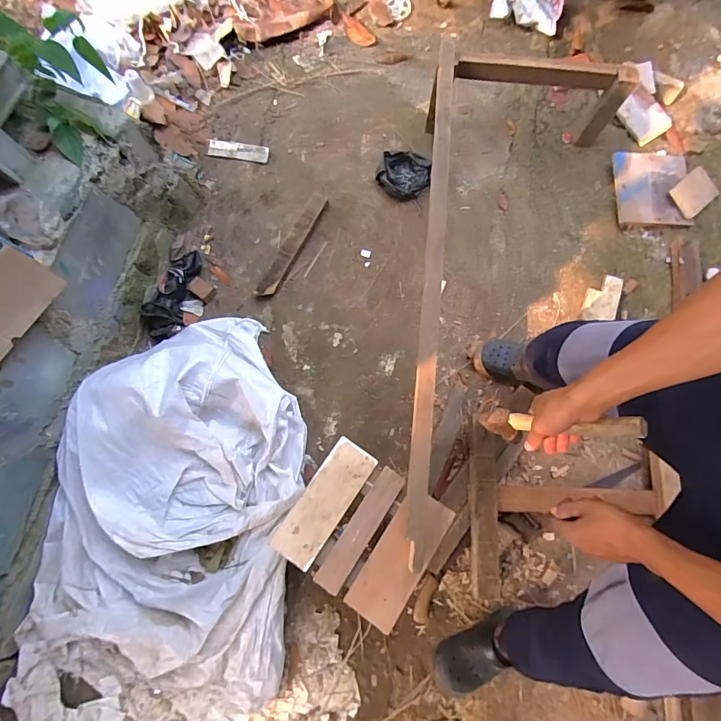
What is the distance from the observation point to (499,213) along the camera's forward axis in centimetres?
132.9

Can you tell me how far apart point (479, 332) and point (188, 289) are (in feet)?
2.954

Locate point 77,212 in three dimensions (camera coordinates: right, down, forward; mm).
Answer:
(-654, -342, 935)

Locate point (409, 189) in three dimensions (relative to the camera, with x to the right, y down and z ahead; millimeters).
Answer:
(160, -553, 1311)

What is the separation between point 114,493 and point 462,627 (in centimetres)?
96.4

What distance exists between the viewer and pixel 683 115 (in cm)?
149.3

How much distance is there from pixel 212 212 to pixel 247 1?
2.427ft

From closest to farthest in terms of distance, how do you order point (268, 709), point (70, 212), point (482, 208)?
point (70, 212) → point (268, 709) → point (482, 208)

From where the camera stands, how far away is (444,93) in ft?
3.682

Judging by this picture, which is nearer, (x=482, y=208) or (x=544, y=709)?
(x=544, y=709)

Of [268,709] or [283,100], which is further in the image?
[283,100]

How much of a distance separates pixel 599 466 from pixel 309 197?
1.190m

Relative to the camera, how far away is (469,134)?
1398 mm

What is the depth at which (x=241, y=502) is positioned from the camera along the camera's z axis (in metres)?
1.072

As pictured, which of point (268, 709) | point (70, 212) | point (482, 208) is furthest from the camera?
point (482, 208)

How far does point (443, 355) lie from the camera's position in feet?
4.032

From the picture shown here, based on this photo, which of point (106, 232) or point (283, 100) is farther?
point (283, 100)

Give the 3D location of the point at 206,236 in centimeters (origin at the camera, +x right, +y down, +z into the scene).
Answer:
(-48.8, -39.2, 128.4)

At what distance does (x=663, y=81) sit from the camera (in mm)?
1492

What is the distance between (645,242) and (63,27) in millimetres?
1685

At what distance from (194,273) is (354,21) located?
105.8cm

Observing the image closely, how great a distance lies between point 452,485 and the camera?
44.39 inches

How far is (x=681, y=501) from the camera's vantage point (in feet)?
1.719
